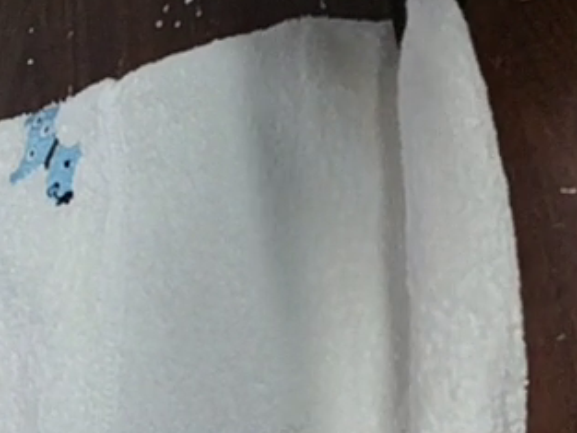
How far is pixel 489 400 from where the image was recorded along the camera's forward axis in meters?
0.104

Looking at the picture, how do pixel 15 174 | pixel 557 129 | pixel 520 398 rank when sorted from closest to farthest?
pixel 520 398
pixel 557 129
pixel 15 174

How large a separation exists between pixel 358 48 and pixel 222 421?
11.4 centimetres

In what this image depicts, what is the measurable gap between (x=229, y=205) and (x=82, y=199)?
0.061 m

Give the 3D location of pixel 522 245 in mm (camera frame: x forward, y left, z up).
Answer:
(148, -58, -7)

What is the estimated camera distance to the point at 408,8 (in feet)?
0.461

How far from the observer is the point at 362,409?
0.486ft

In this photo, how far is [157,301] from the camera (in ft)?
0.608

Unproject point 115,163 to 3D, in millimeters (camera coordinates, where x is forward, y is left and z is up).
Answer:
(208, 59, 19)

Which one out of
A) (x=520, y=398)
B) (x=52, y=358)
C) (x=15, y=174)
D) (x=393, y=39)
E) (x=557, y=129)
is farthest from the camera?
(x=15, y=174)

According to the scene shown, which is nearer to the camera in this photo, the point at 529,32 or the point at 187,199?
the point at 529,32

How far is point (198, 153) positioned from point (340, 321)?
7.2cm

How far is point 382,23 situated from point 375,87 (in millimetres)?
23

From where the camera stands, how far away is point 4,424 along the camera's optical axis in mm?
202

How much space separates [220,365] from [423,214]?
0.079 metres

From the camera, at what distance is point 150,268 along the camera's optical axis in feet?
0.623

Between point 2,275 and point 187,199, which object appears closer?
point 187,199

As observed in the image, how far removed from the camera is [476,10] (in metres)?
0.177

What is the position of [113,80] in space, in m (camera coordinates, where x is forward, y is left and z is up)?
(0.224, 0.066, 0.051)

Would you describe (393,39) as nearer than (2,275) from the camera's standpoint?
Yes

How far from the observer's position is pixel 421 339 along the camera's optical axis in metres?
0.113

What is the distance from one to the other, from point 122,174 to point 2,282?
6.4cm

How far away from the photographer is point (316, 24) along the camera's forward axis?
0.188m
